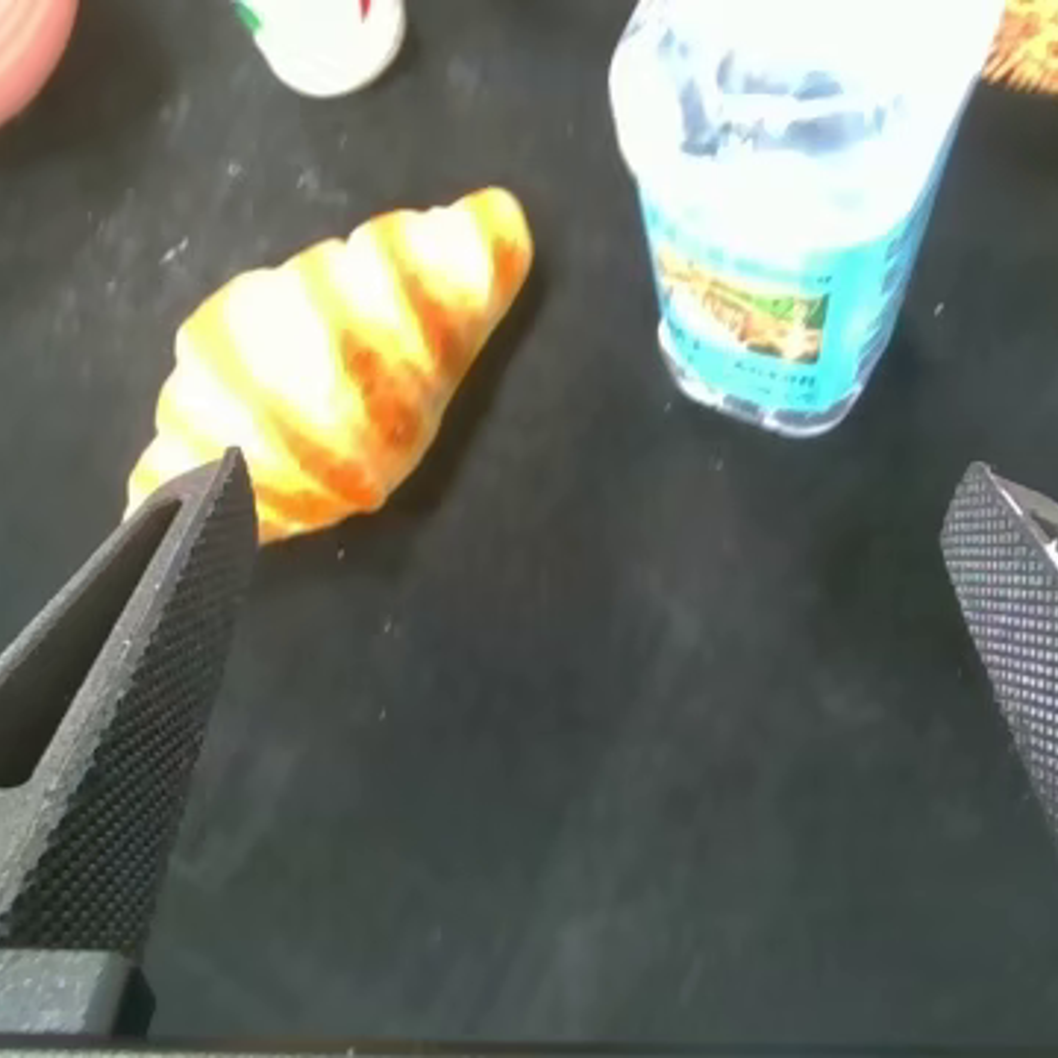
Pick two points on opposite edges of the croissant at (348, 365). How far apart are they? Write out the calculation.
Real size ~ 7.5 cm
Endpoints: (218, 290), (442, 419)
Size in pixels = sqrt((442 - 218)**2 + (419 - 290)**2) = 258 px
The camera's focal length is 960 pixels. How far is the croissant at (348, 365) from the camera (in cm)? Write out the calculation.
Distance from the camera = focal length * real size / size in pixels = 960 * 7.5 / 258 = 27.9 cm
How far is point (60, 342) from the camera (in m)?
0.334
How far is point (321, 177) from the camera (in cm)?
32.6
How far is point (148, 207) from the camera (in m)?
0.339
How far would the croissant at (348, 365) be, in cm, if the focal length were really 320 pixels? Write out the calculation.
Distance from the camera = focal length * real size / size in pixels = 320 * 7.5 / 258 = 9.3 cm
